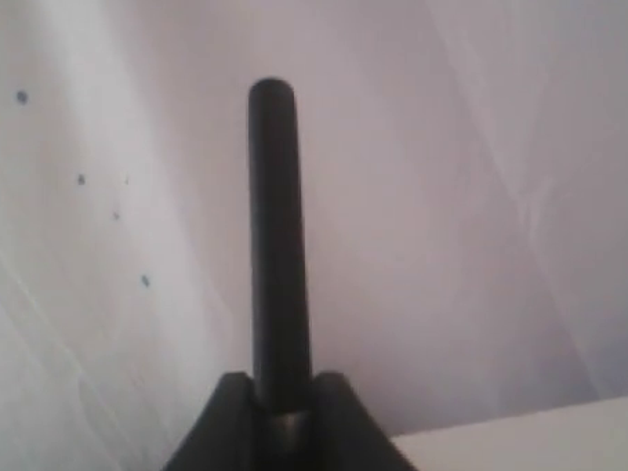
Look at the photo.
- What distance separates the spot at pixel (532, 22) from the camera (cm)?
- The estimated depth of the spot at pixel (532, 22) from the camera is 44 cm.
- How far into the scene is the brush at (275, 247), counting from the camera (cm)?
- The distance from the camera to the brush at (275, 247) is 12 cm.
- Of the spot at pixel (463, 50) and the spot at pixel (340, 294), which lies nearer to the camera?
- The spot at pixel (463, 50) and the spot at pixel (340, 294) differ in depth, and the closer of them is the spot at pixel (463, 50).
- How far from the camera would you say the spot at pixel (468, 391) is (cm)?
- The spot at pixel (468, 391) is at a depth of 58 cm.
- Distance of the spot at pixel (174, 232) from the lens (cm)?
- The spot at pixel (174, 232) lies at roughly 58 cm from the camera.
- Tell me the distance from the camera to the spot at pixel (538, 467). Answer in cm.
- In camera coordinates, the spot at pixel (538, 467) has a depth of 42 cm.
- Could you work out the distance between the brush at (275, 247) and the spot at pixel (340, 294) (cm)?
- The distance of the brush at (275, 247) from the spot at pixel (340, 294) is about 45 cm.
